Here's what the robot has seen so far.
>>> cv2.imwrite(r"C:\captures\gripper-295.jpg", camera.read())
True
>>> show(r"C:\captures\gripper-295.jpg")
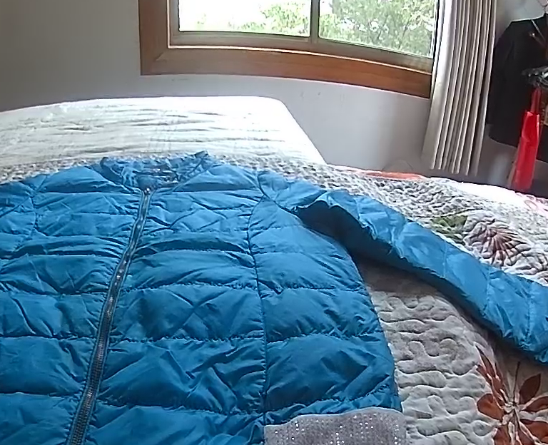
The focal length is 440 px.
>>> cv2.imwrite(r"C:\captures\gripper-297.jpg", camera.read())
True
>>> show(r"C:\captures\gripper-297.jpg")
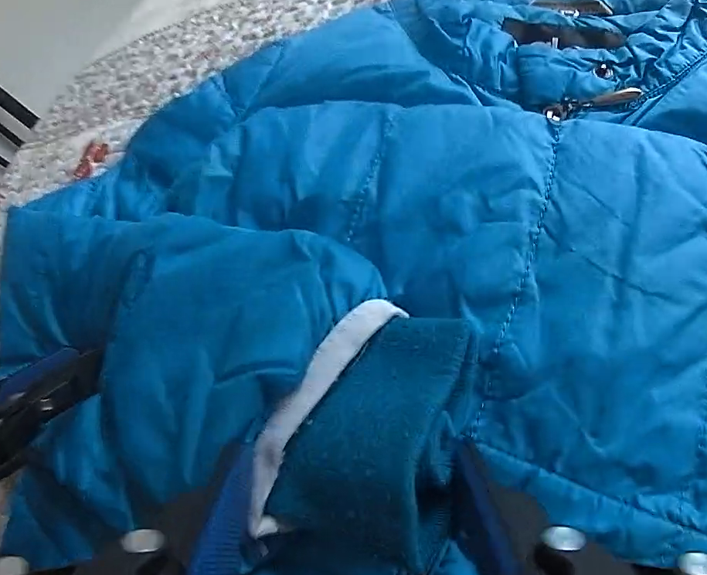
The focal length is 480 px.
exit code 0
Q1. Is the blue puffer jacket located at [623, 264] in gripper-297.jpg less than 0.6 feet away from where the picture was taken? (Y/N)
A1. Y.

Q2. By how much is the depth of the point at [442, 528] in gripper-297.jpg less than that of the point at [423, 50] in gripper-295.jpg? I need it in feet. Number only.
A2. 6.9

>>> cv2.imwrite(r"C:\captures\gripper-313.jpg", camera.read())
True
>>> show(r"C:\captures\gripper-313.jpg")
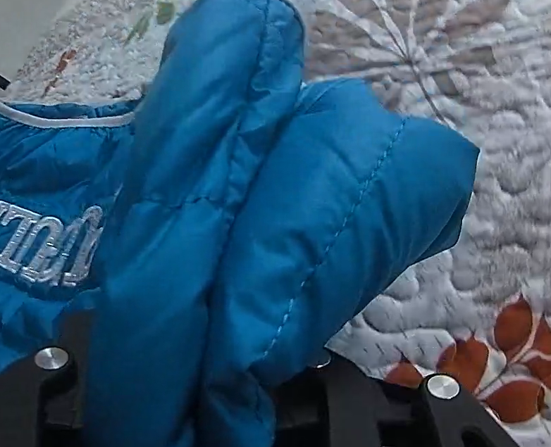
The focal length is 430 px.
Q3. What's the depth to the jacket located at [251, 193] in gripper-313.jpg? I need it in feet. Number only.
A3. 0.3

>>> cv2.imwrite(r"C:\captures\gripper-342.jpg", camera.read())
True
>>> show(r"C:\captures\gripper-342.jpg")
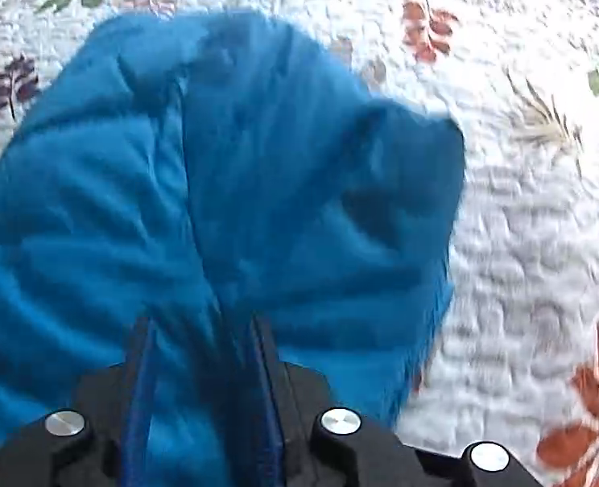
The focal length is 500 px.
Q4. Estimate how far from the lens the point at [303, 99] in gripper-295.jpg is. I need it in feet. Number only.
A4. 7.0

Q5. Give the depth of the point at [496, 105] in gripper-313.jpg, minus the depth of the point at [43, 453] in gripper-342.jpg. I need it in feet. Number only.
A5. 0.4

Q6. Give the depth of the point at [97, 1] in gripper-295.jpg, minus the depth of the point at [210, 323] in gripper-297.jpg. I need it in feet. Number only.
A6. 5.3

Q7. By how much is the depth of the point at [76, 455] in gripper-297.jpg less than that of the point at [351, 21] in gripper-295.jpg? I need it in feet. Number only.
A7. 6.4

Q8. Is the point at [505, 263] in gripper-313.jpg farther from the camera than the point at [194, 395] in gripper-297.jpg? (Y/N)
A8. Y.

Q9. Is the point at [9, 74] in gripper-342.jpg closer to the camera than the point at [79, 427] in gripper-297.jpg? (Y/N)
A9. N.

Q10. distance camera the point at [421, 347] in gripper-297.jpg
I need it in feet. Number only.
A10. 0.4

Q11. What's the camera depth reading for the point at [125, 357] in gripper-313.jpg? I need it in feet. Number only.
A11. 0.2

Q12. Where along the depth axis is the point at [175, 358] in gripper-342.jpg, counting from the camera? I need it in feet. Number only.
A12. 0.5

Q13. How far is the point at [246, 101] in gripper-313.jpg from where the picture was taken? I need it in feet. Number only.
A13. 0.3

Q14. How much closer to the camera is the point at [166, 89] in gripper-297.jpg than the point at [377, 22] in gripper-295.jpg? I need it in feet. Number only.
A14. 5.8

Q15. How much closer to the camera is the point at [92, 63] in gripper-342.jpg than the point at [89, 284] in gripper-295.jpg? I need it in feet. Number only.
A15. 0.4

